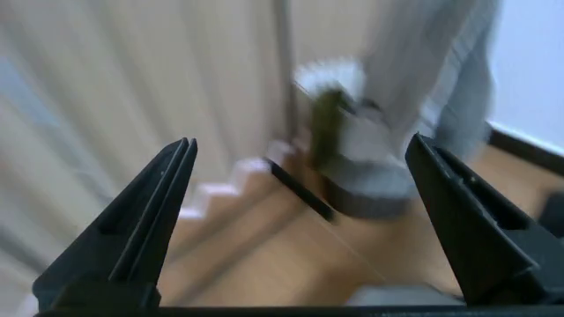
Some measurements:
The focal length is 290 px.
depth from camera for point <184, 254>
[A] 41.1 inches
[B] 20.1 inches
[C] 84.2 inches
[A] 41.1 inches
Point <378, 240> — depth?
[A] 20.9 inches
[B] 40.8 inches
[C] 155.5 inches
[D] 79.7 inches
[B] 40.8 inches
What's the depth to point <133, 42>?
[A] 103.6 inches
[B] 30.0 inches
[C] 55.7 inches
[B] 30.0 inches
Measured from the camera, is point <195, 243> farther than point <83, 162>?
[A] Yes
[B] No
[A] Yes
So how far away from us is point <536, 28> in this picture?
[A] 39.8 inches
[B] 62.8 inches
[A] 39.8 inches
